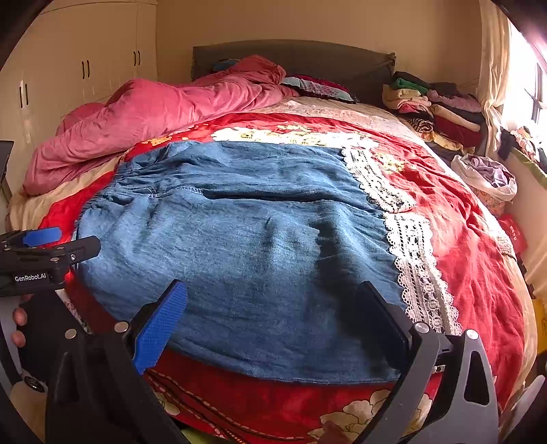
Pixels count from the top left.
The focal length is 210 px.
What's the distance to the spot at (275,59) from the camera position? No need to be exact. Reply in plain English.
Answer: Seen from the camera, the spot at (275,59) lies at a depth of 160 cm.
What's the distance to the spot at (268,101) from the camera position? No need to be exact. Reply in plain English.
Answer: Seen from the camera, the spot at (268,101) lies at a depth of 100 cm.
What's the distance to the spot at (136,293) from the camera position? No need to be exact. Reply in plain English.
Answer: Seen from the camera, the spot at (136,293) lies at a depth of 16 cm.
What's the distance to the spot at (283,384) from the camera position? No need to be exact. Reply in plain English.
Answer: Seen from the camera, the spot at (283,384) lies at a depth of 13 cm.
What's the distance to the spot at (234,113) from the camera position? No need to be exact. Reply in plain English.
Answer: Seen from the camera, the spot at (234,113) lies at a depth of 74 cm.
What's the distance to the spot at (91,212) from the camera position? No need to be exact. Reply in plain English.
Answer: Seen from the camera, the spot at (91,212) lies at a depth of 22 cm.
